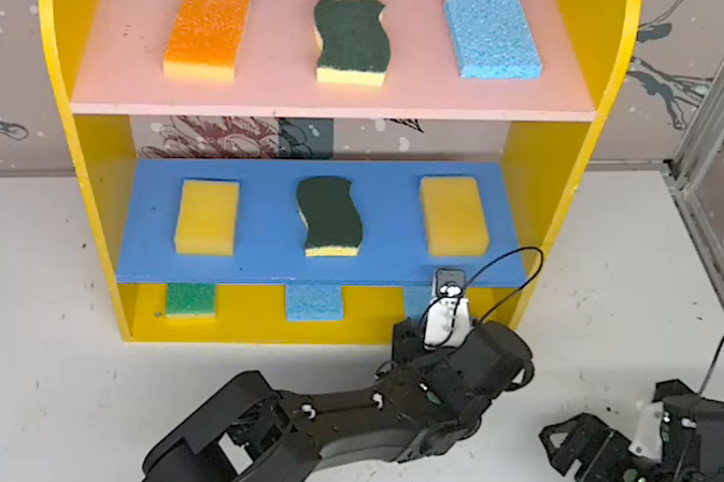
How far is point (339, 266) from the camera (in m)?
0.936
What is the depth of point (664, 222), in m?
1.178
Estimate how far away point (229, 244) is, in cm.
93.3
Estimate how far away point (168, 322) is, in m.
1.037
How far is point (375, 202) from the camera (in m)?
0.981
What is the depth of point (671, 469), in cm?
68.7
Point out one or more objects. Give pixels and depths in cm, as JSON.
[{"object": "green topped yellow sponge", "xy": [185, 299], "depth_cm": 105.1}, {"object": "yellow sponge", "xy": [206, 227], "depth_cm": 94.5}, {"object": "yellow sponge front", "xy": [457, 226], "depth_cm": 94.3}]
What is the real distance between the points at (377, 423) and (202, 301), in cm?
40.6
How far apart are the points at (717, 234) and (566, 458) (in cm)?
61.0
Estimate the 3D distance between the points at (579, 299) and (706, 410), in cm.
40.7
